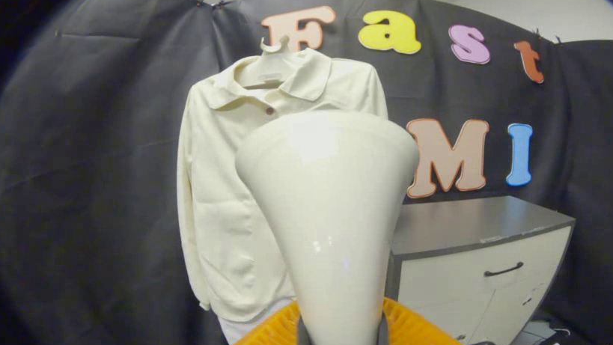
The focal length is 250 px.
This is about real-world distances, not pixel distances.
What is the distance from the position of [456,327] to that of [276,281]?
1.447 ft

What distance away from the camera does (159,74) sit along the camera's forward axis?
2.005ft

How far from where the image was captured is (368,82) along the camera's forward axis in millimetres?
421

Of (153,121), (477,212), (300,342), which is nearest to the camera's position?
(300,342)

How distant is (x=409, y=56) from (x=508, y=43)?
0.565 meters

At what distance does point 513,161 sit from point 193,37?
135.5cm

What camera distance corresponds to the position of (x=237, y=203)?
17.09 inches

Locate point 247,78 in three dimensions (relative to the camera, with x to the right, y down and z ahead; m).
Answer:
(-0.121, -0.212, 0.441)

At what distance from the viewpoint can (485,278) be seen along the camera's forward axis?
36.1cm

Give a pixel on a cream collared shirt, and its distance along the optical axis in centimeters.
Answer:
[221, 203], 43.6 centimeters

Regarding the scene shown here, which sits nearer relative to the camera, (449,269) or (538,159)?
(449,269)

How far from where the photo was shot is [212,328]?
0.580 m

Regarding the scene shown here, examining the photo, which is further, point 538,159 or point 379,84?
point 538,159

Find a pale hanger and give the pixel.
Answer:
(272, 63)

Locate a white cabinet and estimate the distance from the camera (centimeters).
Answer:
(483, 269), 35.9 centimeters

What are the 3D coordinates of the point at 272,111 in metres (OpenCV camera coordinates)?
(-0.062, -0.124, 0.419)

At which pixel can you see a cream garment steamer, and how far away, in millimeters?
[333,231], 100 millimeters

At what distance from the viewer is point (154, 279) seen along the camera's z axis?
52.0 cm

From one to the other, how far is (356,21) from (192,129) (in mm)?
712

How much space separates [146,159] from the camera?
0.578 meters

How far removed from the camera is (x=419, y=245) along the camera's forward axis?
39.1cm
